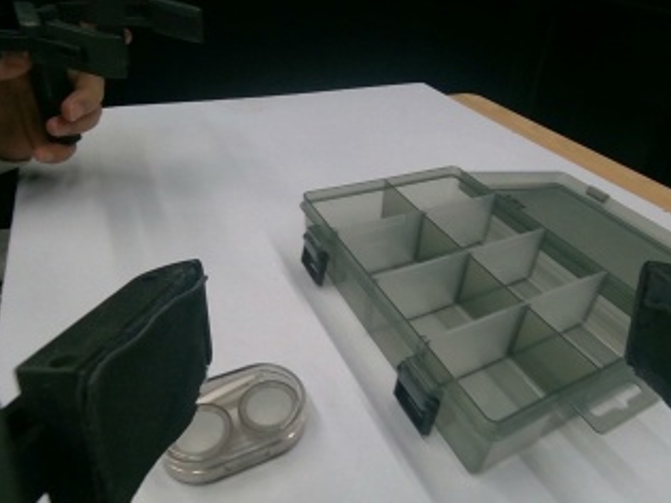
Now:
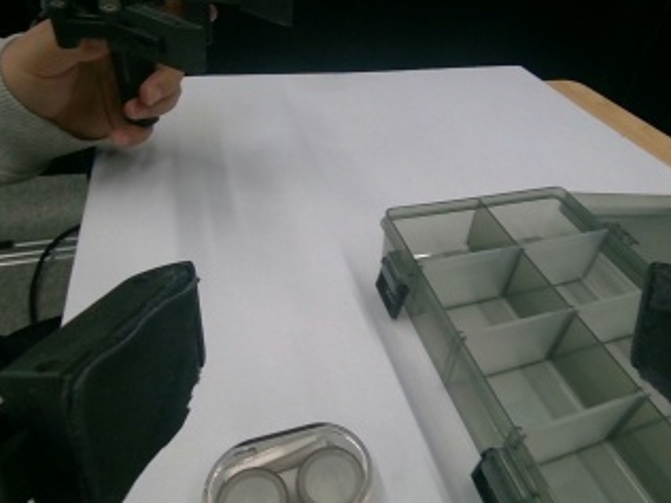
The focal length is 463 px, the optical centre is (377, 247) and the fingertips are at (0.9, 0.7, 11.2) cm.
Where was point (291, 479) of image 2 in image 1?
[235, 410]
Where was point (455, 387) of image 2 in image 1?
[376, 331]
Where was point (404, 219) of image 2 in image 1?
[321, 202]
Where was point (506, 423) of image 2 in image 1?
[414, 337]
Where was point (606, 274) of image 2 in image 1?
[498, 233]
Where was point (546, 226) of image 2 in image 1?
[449, 202]
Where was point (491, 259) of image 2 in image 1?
[399, 224]
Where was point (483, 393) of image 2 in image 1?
[397, 323]
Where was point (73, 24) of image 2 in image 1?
out of view
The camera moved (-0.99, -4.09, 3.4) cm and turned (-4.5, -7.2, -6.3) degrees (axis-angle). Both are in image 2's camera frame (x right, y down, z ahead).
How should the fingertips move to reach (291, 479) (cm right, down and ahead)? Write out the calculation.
In image 1: (235, 410)
Lens distortion: small
Corrected for the turn = (235, 410) rotated by (4.5, 7.2, 6.3) degrees = (285, 353)
Parallax in y = 353 - 479 = -126 px
Pixels from centre = 353 - 247 = 106 px
Depth = (focal length · move down - pixels from centre · move ahead) / parallax = (463 · (-4.09) - 106 · 3.4) / (-126) = (-1893.67 - 360.4) / (-126) = -2254.07 / (-126) = 17.9 cm
Right of the camera = (x - centre x) · depth / focal length = (291 - 377) · 17.9 / 463 = -3.3 cm
Down from the camera = (y - centre y) · depth / focal length = (479 - 247) · 17.9 / 463 = 9.0 cm
Offset = (right, down, depth) - fingertips = (-3.3, 9.0, 17.9) - (0.9, 0.7, 11.2) = (-4.2, 8.3, 6.7) cm
Between the fingers? no
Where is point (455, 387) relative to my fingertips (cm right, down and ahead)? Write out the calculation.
In image 1: (376, 331)
Lens distortion: small
Corrected for the turn = (376, 331) rotated by (4.5, 7.2, 6.3) degrees = (427, 297)
Parallax in y = 297 - 387 = -90 px
Pixels from centre = 297 - 247 = 50 px
Depth = (focal length · move down - pixels from centre · move ahead) / parallax = (463 · (-4.09) - 50 · 3.4) / (-90) = (-1893.67 - 170) / (-90) = -2063.67 / (-90) = 22.9 cm
Right of the camera = (x - centre x) · depth / focal length = (455 - 377) · 22.9 / 463 = 3.9 cm
Down from the camera = (y - centre y) · depth / focal length = (387 - 247) · 22.9 / 463 = 6.9 cm
Offset = (right, down, depth) - fingertips = (3.9, 6.9, 22.9) - (0.9, 0.7, 11.2) = (3.0, 6.2, 11.7) cm
Between the fingers? no
